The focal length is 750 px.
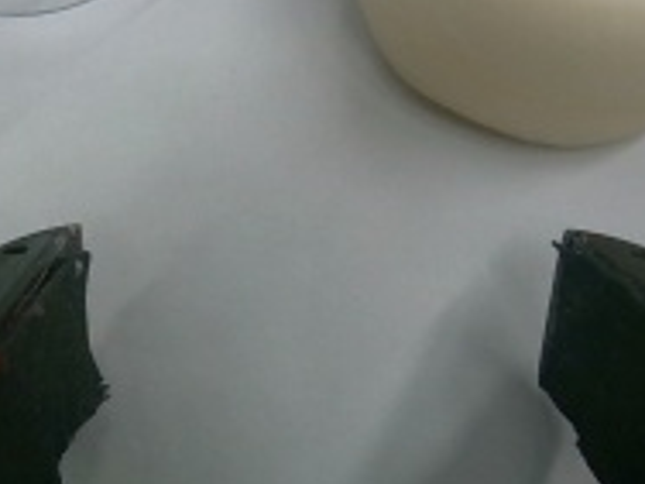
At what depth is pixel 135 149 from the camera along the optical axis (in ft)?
0.398

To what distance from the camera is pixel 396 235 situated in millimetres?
120

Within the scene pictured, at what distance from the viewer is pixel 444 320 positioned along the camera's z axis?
0.115 meters

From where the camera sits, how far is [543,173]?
0.128m

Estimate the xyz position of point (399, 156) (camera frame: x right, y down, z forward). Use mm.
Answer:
(12, -14, 126)

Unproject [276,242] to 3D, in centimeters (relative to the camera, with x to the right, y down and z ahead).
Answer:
(-0.8, 0.0, 11.7)

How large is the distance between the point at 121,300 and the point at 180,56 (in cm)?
4.6

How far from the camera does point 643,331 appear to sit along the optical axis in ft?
0.252

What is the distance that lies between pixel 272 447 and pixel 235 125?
0.053 meters

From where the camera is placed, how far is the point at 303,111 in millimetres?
128

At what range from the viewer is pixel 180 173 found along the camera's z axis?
4.74 inches

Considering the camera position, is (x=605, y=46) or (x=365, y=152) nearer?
(x=605, y=46)

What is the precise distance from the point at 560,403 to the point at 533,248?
0.036 m

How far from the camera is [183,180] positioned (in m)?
0.120

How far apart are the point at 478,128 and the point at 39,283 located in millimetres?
81

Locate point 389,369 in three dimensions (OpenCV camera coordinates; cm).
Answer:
(1.0, 1.9, 11.1)

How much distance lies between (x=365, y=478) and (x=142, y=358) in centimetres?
3.6

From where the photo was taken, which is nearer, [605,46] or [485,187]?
[605,46]

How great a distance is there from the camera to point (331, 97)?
129mm
